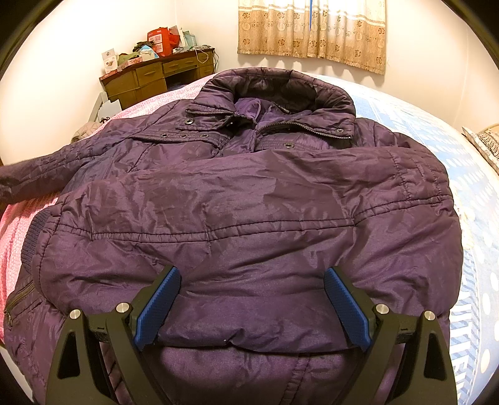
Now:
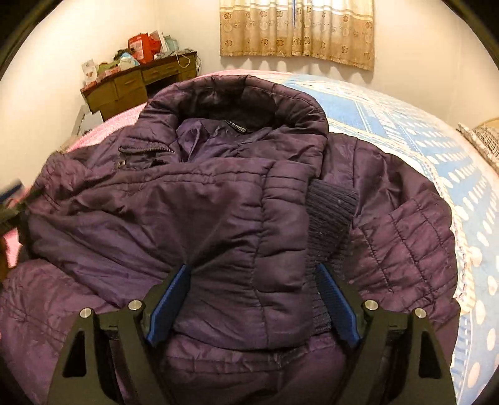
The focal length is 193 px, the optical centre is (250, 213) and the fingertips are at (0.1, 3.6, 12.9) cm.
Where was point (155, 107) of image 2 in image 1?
[215, 84]
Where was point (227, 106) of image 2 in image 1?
[272, 92]
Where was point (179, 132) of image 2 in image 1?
[238, 106]
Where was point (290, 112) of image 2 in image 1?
[328, 99]
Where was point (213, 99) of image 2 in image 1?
[262, 85]
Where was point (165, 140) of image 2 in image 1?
[230, 108]
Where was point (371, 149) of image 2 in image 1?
[386, 128]
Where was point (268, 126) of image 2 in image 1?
[307, 109]
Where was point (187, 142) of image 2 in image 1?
[249, 112]
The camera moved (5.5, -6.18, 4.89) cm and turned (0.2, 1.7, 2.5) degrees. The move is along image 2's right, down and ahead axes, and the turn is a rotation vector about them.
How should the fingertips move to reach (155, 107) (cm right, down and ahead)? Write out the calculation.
Match in image 1: (215, 84)
Lens distortion: too large to triangulate
Depth by eye ≈ 20.4 cm
Right of the camera ≈ -12.8 cm
Down from the camera ≈ -14.2 cm
From the fingertips = (right, down, depth) - fingertips = (-12.8, -14.2, 20.4) - (0.1, 3.6, 12.9) = (-12.9, -17.8, 7.5) cm
Between the fingers? no
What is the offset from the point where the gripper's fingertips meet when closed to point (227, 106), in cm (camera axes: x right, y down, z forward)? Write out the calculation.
Match in image 1: (272, 92)
Lens distortion: too large to triangulate
Depth by eye ≈ 23.1 cm
Right of the camera ≈ -3.2 cm
Down from the camera ≈ -14.7 cm
From the fingertips = (right, down, depth) - fingertips = (-3.2, -14.7, 23.1) - (0.1, 3.6, 12.9) = (-3.3, -18.3, 10.2) cm
Between the fingers? no
